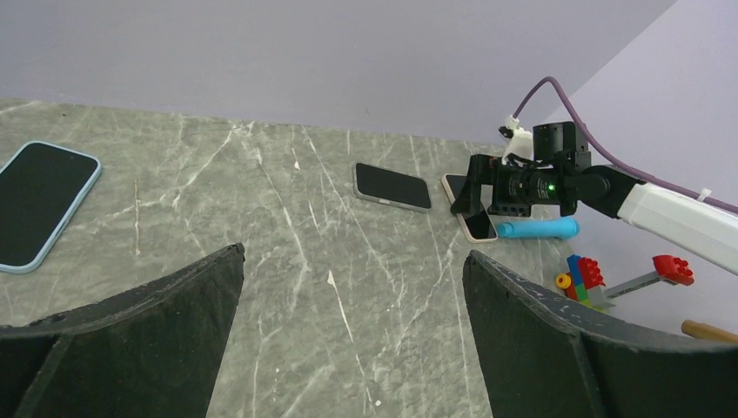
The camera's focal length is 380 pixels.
Prompt: How far does the hand need to go straight ahead to be even with the phone case at (52, 239)? Report lengths in mm. Return JSON.
Response: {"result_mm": 131}

